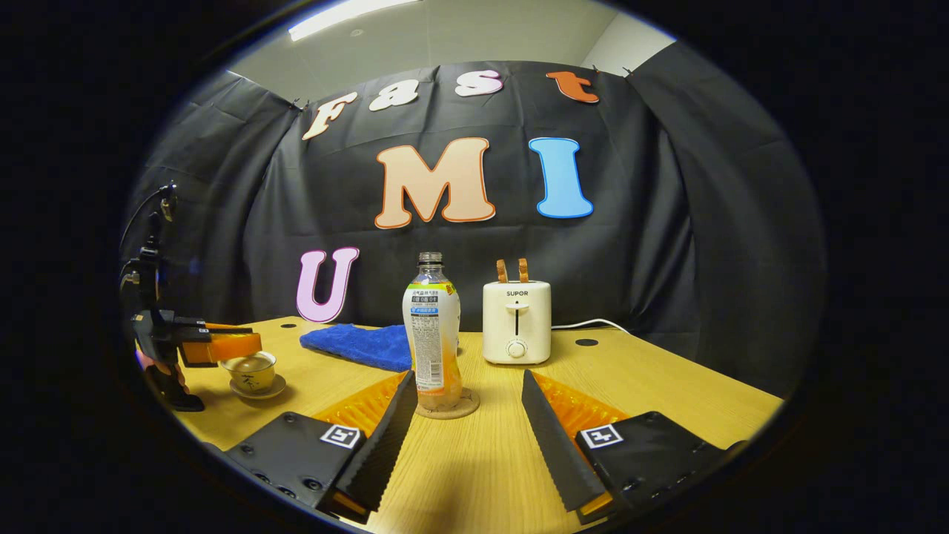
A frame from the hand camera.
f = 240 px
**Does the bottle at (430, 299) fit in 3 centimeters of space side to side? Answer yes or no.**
no

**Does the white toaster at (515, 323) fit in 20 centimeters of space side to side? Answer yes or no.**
yes

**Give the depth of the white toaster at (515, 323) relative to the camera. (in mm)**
398 millimeters from the camera.

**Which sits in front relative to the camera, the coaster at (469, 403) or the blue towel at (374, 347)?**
The coaster is closer.

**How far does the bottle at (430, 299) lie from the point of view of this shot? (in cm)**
The camera is 23.1 centimeters from the bottle at (430, 299).

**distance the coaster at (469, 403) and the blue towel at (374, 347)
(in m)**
About 0.247 meters apart.

